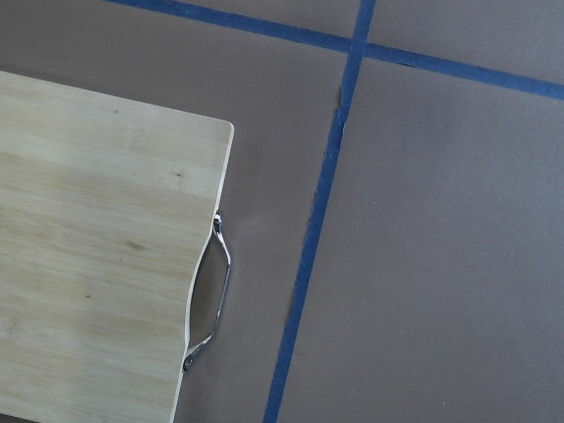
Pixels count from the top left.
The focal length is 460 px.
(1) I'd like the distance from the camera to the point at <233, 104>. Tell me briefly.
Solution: About 0.334 m from the camera.
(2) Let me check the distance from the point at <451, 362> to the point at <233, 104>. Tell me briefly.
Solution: approx 0.248 m
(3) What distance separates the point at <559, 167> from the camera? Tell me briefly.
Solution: Depth: 0.340 m.
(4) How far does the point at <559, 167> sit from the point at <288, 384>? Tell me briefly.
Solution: 0.253 m
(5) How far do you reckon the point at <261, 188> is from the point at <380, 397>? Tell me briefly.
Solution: Around 0.179 m, point to point.
